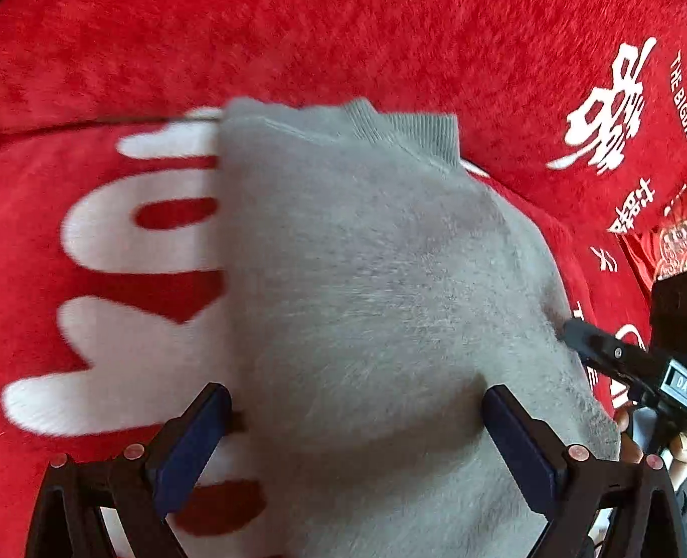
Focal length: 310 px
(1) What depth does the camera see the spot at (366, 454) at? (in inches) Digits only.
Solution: 3.8
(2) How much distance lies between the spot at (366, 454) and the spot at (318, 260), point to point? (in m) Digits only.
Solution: 0.076
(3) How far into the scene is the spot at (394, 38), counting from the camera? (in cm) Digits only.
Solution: 12.0
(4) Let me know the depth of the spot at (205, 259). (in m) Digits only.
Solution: 0.134
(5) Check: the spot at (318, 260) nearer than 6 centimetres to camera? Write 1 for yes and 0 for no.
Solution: 0
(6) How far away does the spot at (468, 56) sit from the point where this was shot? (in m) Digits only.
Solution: 0.132
